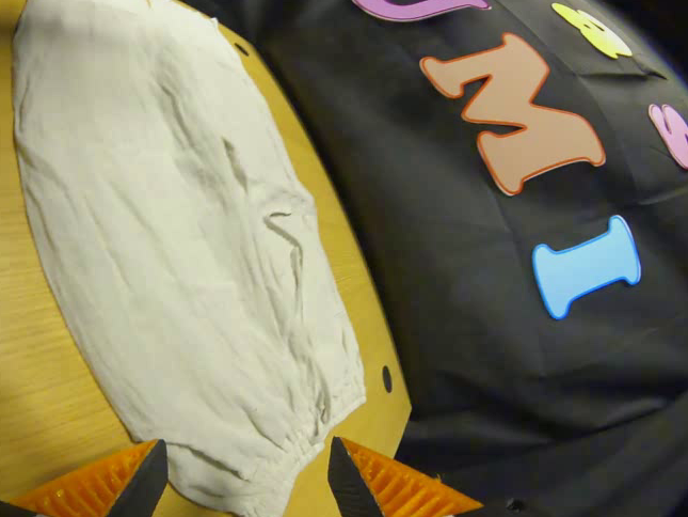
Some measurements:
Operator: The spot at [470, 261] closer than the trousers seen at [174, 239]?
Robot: No
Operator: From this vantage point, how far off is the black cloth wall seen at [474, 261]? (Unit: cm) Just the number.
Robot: 66
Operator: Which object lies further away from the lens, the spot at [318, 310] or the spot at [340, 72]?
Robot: spot at [340, 72]
